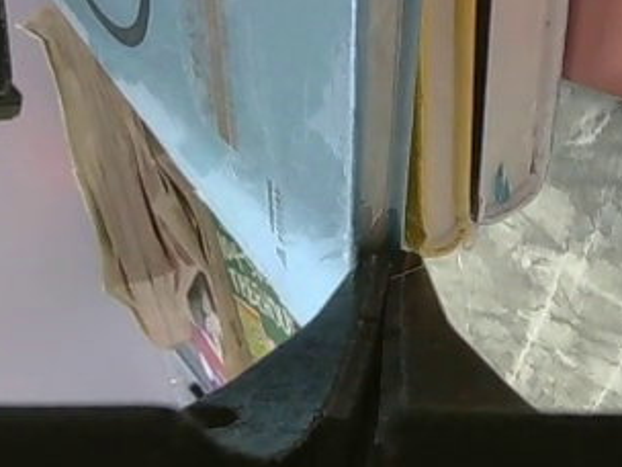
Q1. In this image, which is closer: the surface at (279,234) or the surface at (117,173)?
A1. the surface at (279,234)

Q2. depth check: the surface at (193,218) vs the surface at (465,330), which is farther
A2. the surface at (193,218)

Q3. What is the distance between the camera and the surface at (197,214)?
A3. 44.1 centimeters

